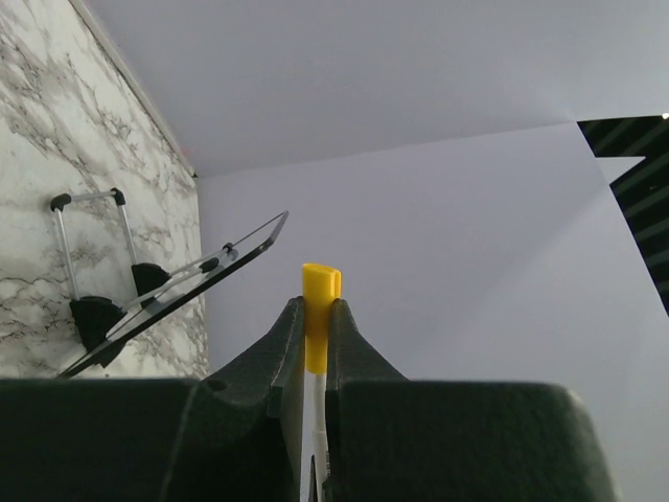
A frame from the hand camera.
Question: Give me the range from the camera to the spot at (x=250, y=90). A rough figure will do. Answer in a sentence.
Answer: The picture puts the spot at (x=250, y=90) at a depth of 0.73 m.

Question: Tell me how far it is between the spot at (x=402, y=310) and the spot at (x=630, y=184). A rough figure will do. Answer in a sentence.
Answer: Between the spot at (x=402, y=310) and the spot at (x=630, y=184), the distance is 2.25 m.

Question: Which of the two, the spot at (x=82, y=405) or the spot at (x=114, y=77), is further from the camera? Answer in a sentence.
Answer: Of the spot at (x=82, y=405) and the spot at (x=114, y=77), the one with the larger depth is the spot at (x=114, y=77).

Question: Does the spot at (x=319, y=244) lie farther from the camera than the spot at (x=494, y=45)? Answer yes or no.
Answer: Yes.

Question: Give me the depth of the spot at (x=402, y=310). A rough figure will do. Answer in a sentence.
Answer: The spot at (x=402, y=310) sits 0.86 m from the camera.

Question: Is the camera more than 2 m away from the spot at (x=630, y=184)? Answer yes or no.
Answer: Yes.

